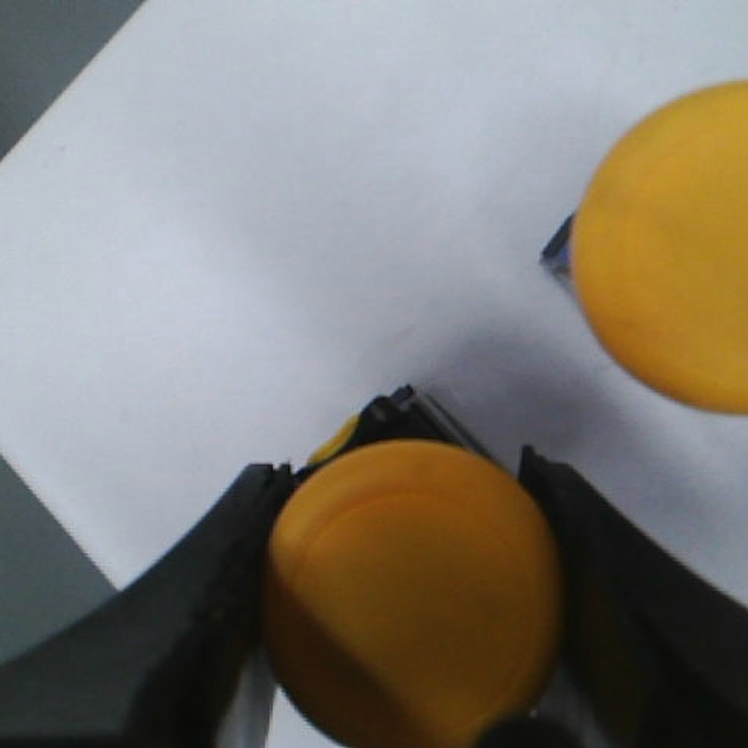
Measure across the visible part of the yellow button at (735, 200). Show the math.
Real span ≈ 3.7 cm
Endpoints: (735, 83), (735, 412)
Apparent span = 412 − 83 = 329 px
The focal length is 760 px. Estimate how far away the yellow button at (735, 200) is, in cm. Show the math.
Distance = focal length × real span / apparent span = 760 × 3.7 / 329 = 8.5 cm
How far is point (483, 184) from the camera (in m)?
0.162
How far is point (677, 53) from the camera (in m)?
0.154
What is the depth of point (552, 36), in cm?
15.7
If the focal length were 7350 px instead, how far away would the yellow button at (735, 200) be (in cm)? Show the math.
Distance = focal length × real span / apparent span = 7350 × 3.7 / 329 = 82.7 cm
